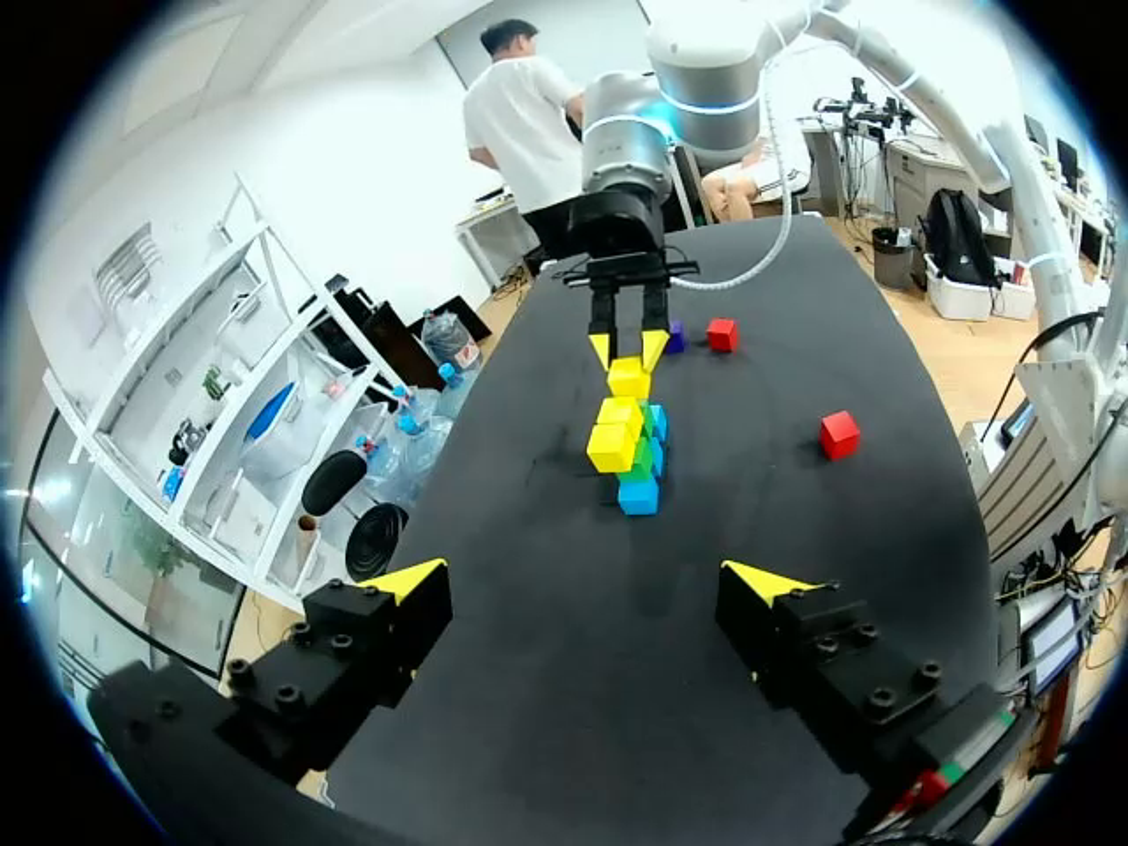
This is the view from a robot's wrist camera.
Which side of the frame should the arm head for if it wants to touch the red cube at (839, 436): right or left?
right
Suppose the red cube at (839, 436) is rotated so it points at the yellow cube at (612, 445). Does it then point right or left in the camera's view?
left
